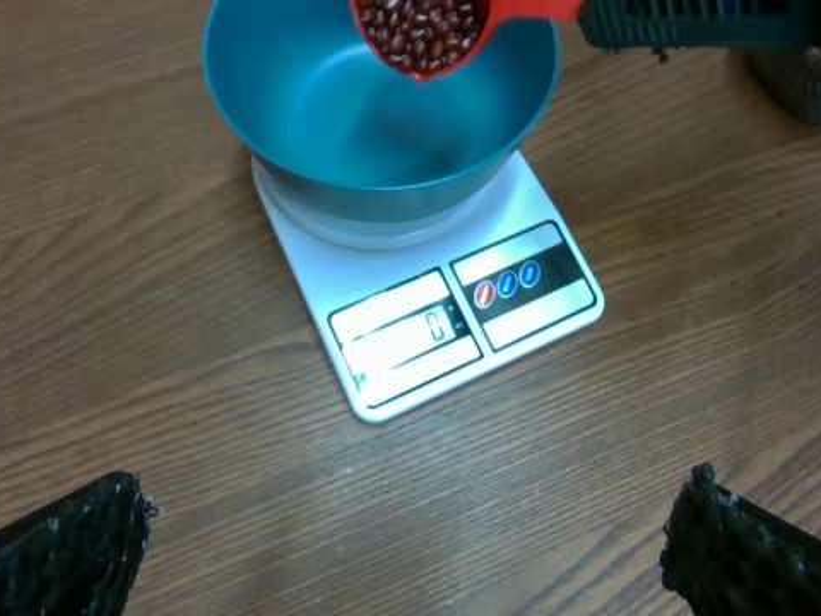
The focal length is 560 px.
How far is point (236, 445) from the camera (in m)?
0.29
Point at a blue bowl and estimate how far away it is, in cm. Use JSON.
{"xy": [390, 144], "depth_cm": 31.2}
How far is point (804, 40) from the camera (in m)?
0.17
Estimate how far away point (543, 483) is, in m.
0.29
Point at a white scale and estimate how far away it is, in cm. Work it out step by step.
Position in the image: (447, 291)
Edges: (305, 297), (542, 192)
Size in the image = sqrt((542 - 305)**2 + (297 - 192)**2) = 259 px
Actual size ~ 14.9 cm
Distance from the camera = focal length * actual size / size in the image = 560 * 14.9 / 259 = 32.2 cm
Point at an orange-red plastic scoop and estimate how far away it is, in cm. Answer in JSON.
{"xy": [425, 35], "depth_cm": 22.7}
